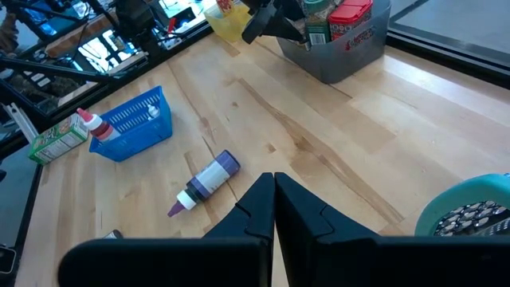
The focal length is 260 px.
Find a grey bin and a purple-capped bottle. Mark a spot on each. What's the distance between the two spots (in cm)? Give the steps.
Grey bin: at (331, 63), depth ≈ 40.2 cm
Purple-capped bottle: at (221, 168), depth ≈ 36.0 cm
Offset across the image ≈ 23.1 cm
Depth offset = 40.2 - 36.0 = 4.2 cm
Total distance = √(offset across the image² + depth offset²) = √(23.1² + 4.2²) = 23.5 cm
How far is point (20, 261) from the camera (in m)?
0.426
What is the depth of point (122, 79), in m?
0.736
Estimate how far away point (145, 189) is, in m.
0.432
